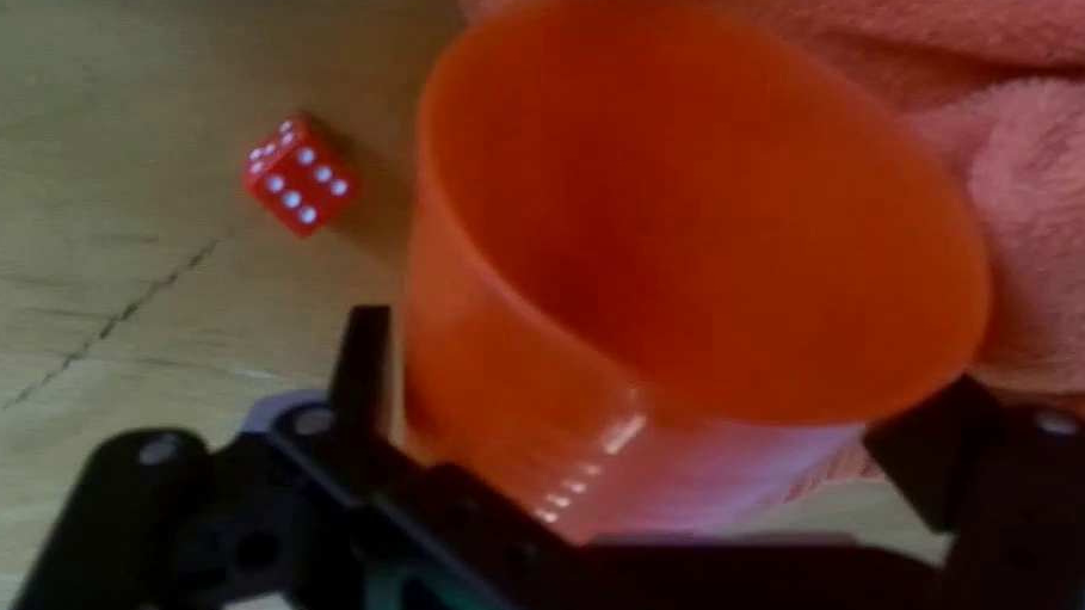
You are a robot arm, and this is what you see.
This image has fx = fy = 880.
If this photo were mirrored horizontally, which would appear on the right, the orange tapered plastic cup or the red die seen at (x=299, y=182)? the red die
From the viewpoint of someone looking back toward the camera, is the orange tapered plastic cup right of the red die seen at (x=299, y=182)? no
